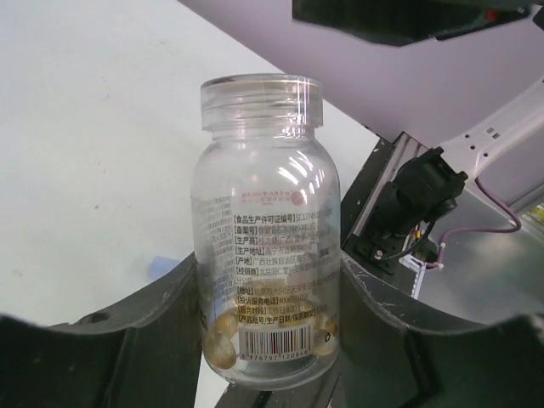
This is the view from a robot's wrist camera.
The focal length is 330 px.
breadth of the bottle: 4.9cm
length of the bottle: 9.2cm
